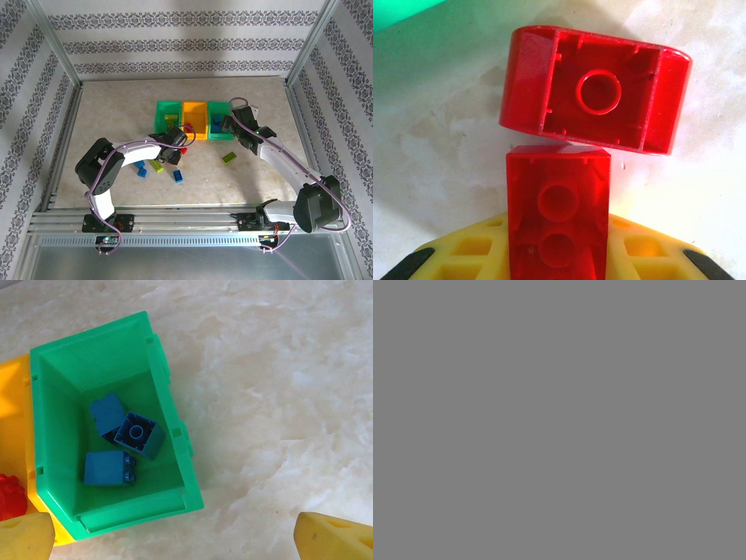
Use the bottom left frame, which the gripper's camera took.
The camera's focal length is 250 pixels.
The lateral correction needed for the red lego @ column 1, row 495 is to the left.
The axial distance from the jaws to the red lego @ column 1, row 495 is 12.6 centimetres.
